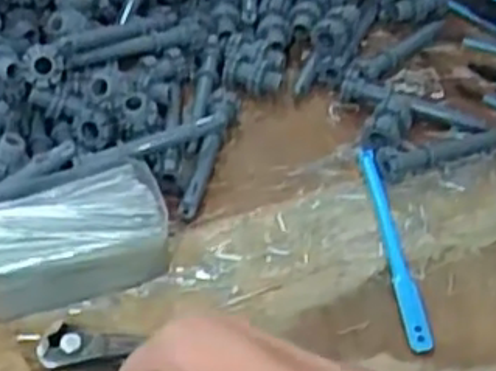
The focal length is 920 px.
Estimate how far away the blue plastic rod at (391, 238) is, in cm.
52.0
